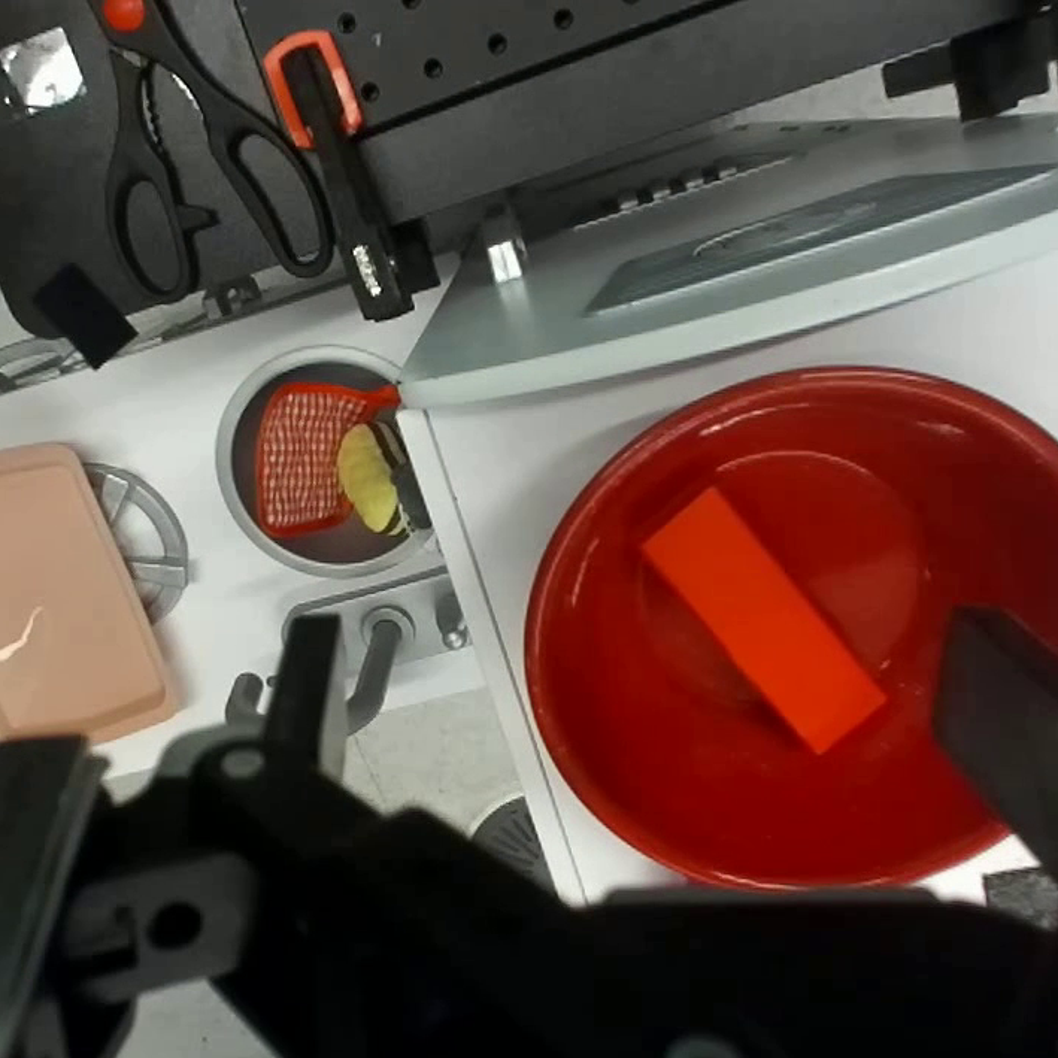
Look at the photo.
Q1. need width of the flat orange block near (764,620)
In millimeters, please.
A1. 29 millimeters.

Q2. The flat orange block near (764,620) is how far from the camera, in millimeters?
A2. 329 millimeters.

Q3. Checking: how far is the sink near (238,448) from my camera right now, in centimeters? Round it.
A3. 74 centimeters.

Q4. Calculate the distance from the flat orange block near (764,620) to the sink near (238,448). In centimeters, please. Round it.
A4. 49 centimeters.

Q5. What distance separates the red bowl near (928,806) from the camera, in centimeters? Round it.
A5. 33 centimeters.

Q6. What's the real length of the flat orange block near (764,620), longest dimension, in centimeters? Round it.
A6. 9 centimeters.

